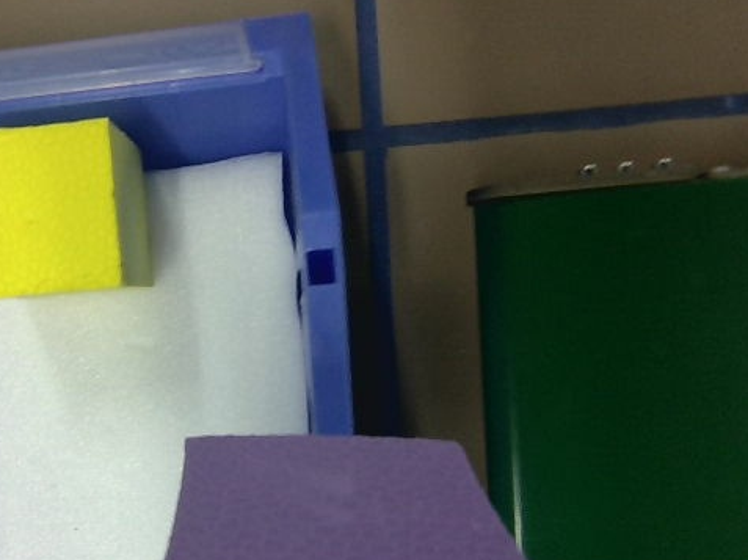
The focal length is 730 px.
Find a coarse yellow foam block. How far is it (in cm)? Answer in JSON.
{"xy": [47, 196], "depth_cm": 26.1}
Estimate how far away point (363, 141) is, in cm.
34.1
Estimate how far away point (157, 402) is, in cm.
33.1
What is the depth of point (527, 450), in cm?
28.3
